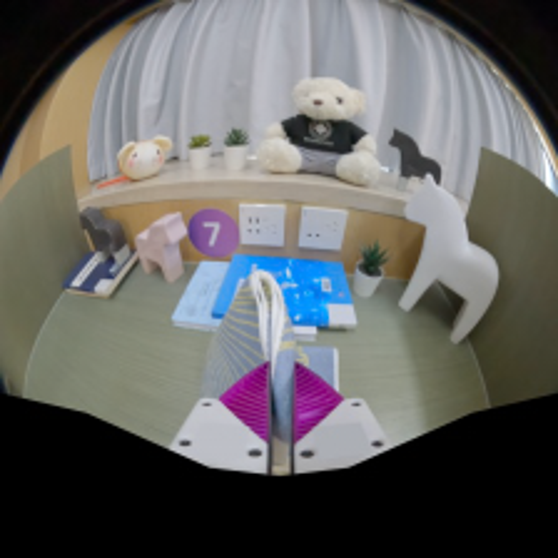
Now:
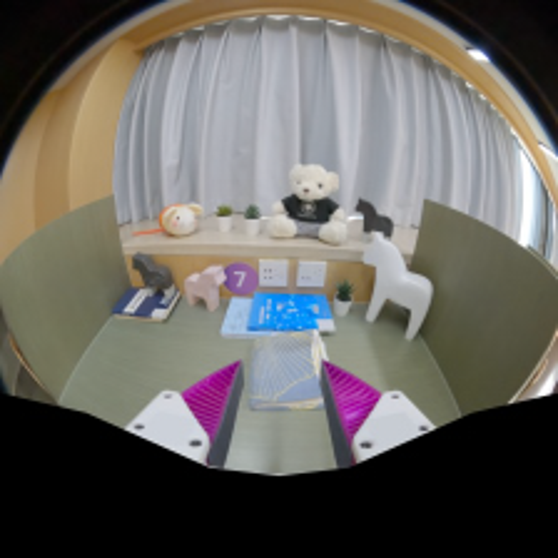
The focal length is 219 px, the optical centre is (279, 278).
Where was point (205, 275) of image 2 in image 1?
[155, 228]
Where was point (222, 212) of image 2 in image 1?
[197, 143]
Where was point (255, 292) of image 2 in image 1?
[234, 254]
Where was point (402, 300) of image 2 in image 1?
[457, 283]
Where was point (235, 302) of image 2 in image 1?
[204, 269]
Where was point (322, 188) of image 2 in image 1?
[343, 104]
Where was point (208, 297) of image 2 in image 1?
[162, 262]
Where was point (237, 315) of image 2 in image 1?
[203, 290]
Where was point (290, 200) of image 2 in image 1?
[293, 122]
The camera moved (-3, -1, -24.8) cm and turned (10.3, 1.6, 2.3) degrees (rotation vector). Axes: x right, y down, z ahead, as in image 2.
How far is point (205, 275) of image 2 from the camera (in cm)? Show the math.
In image 1: (155, 228)
Lens distortion: too large to triangulate
Estimated depth ~ 60.0 cm
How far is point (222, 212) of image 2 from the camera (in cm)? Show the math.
In image 1: (197, 143)
Lens distortion: too large to triangulate
Estimated depth ~ 73.2 cm
